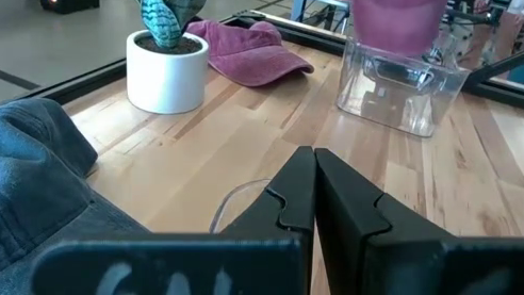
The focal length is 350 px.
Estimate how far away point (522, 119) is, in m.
0.63
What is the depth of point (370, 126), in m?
0.49
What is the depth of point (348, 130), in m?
0.47
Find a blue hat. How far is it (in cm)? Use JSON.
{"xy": [23, 182], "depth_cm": 20.6}
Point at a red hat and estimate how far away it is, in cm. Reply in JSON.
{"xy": [248, 50], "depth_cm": 56.7}
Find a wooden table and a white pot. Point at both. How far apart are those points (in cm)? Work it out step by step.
Wooden table: at (498, 190), depth ≈ 41.3 cm
White pot: at (166, 71), depth ≈ 39.3 cm
Gap across the image ≈ 41.7 cm
Depth gap = 41.3 − 39.3 = 2.0 cm
Straight-line distance = √(gap across the image² + depth gap²) = √(41.7² + 2.0²) = 41.7 cm
